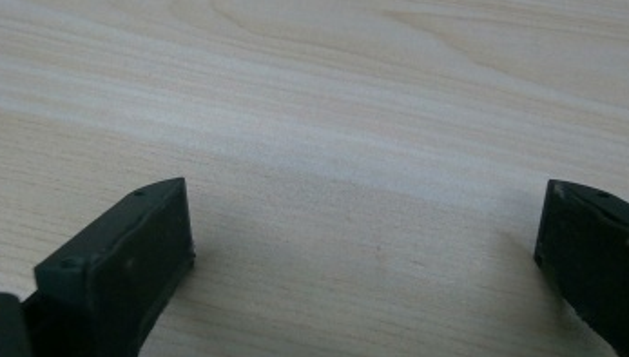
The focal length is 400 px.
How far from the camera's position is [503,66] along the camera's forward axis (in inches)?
5.00

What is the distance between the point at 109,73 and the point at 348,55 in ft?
0.26

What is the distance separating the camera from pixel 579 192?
75 millimetres

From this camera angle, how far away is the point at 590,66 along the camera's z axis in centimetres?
12.6

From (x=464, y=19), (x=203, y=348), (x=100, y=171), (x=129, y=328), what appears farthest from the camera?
(x=464, y=19)

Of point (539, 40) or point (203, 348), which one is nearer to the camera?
point (203, 348)

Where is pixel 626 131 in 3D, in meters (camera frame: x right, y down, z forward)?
(0.094, -0.014, 0.114)

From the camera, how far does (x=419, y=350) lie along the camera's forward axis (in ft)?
0.30

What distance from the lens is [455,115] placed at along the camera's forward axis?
11.9 centimetres

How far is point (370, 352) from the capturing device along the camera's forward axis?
91mm

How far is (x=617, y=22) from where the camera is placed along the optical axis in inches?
5.30

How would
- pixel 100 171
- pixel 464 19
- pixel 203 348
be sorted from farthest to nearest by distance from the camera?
1. pixel 464 19
2. pixel 100 171
3. pixel 203 348

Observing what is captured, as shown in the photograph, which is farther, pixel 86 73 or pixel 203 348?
pixel 86 73

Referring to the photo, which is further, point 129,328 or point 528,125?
point 528,125

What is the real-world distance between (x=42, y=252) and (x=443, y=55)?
0.430ft

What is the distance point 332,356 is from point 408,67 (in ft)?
0.29

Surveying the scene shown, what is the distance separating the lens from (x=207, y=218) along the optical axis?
0.349 feet

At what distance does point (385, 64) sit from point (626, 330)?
0.10m

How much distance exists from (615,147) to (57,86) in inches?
6.84

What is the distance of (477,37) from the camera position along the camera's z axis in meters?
0.13

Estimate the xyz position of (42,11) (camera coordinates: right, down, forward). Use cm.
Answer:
(-9.9, -6.1, 14.5)

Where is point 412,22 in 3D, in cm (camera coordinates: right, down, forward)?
(3.5, -5.5, 13.7)
